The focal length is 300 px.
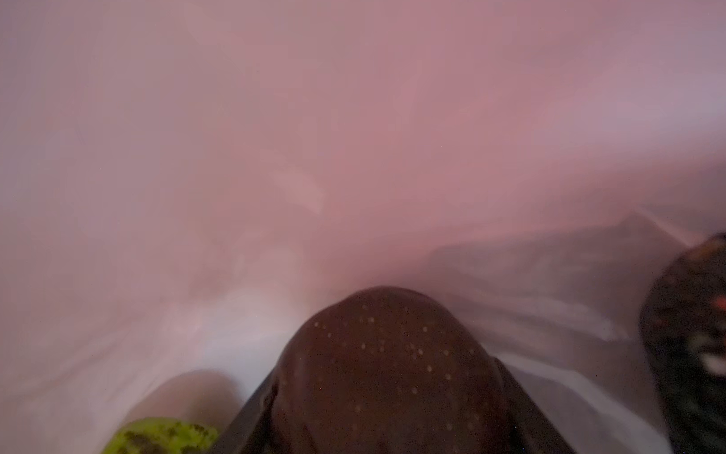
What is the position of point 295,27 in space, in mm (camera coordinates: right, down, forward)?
(-31, -87, 136)

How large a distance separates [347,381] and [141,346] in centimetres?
15.0

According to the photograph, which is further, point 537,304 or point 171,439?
point 171,439

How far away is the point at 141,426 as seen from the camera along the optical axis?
13.1 cm

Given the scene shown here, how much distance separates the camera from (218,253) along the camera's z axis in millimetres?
149

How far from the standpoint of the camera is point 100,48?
0.647 feet

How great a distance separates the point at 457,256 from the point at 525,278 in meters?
0.022

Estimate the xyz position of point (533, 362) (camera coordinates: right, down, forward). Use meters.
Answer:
(0.054, 0.040, 0.094)

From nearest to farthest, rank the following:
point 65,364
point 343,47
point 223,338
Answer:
point 343,47, point 223,338, point 65,364

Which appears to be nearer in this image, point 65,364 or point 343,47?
point 343,47

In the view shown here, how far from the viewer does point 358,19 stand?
123mm

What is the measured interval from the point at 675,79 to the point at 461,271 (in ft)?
0.272

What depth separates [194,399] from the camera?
0.151 meters

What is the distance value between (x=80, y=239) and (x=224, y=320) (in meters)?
0.121

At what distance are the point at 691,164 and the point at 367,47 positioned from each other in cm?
11.4

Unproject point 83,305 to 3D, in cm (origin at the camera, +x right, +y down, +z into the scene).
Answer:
(-16.2, 4.1, 18.9)

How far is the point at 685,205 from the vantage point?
0.256 feet

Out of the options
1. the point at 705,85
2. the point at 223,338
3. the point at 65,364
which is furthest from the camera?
the point at 65,364

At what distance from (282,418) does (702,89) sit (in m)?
0.137

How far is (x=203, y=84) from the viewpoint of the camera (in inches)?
6.23

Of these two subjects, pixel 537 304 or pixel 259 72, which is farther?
pixel 259 72

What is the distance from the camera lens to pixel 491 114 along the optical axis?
100mm

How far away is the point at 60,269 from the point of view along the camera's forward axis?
200 mm
